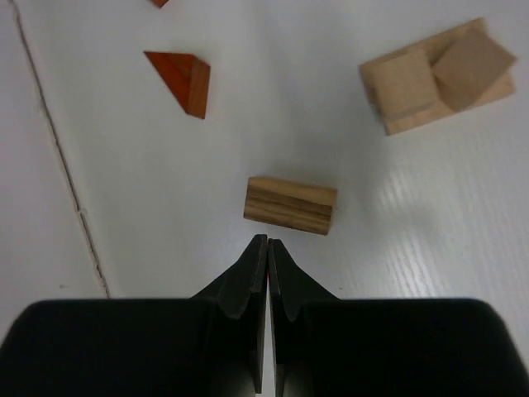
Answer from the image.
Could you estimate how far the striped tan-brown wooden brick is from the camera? Roughly 21.7 cm from the viewpoint.
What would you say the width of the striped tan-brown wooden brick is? It's about 3.0 cm across.
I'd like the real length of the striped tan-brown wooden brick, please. Somewhere around 6.0 cm.
